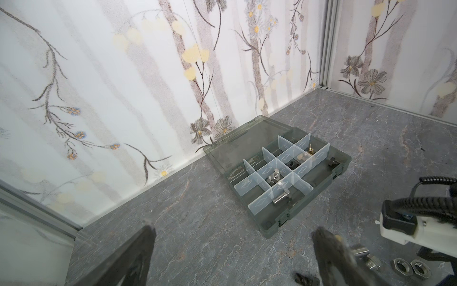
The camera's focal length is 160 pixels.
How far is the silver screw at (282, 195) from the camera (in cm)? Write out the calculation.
Actual size ≈ 4.7 cm
Edges: (273, 200), (290, 192)
Apparent size = √((290 − 273)² + (200 − 192)²) = 19 px
Distance = focal length × actual size ÷ apparent size = 160 × 4.7 ÷ 19 = 39.6 cm
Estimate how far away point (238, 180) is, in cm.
48.2
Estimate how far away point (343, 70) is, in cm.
73.6
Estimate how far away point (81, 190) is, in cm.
48.5
